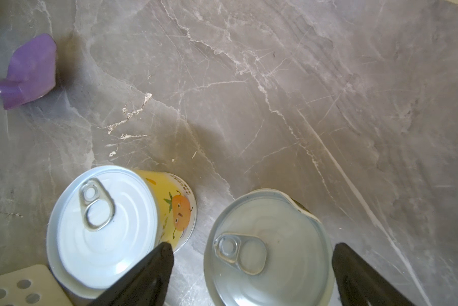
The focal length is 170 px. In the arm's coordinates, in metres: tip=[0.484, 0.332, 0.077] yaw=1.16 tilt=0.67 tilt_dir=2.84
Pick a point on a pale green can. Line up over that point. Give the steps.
Pale green can: pixel (267, 251)
Going straight down, the gripper lands at: (251, 250)
Offset right in the picture ≈ 0.010 m
Offset up in the picture ≈ 0.000 m
Picture right, in the arm's axes = (cos(yaw), sin(yaw)) = (cos(1.16), sin(1.16)) = (0.399, 0.917)
Picture up, in the arm's axes = (-sin(yaw), cos(yaw)) = (-0.917, 0.399)
Move = offset right × picture right + offset up × picture up = 0.010 × (0.399, 0.917) + 0.000 × (-0.917, 0.399) = (0.004, 0.009) m
Goal = tip + move = (0.484, 0.332) + (0.004, 0.009) = (0.488, 0.341) m
Distance to move = √(0.004² + 0.009²) = 0.010 m
Lined up before the move (within 0.02 m)? 0.010 < 0.02, so yes
